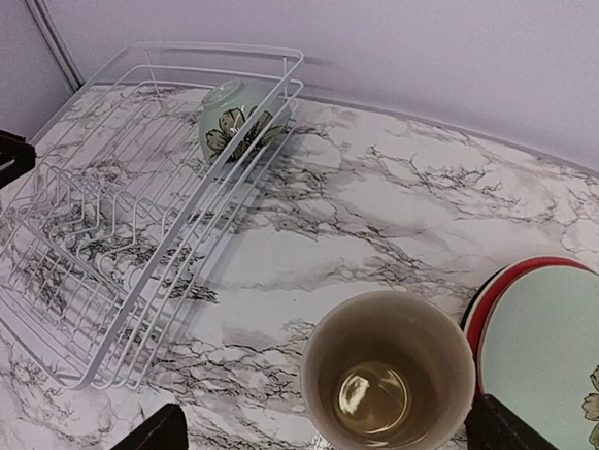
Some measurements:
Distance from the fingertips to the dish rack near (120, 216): 16.5 inches.
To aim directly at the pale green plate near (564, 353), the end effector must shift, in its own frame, down.
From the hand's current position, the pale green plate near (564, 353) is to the right.
